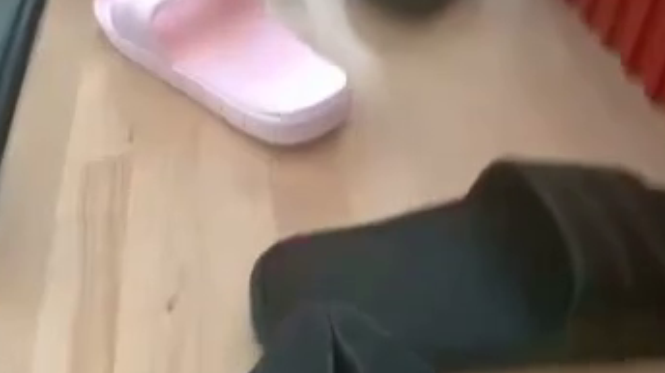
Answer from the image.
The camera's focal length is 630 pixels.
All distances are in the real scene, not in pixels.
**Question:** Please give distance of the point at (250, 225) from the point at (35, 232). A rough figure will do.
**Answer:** Looks like 6 inches.

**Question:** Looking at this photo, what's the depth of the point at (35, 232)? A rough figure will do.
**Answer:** It's roughly 15 inches from the lens.

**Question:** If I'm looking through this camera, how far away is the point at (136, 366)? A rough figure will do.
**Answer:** 13 inches from the camera.

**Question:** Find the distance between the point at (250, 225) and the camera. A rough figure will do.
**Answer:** 15 inches or so.

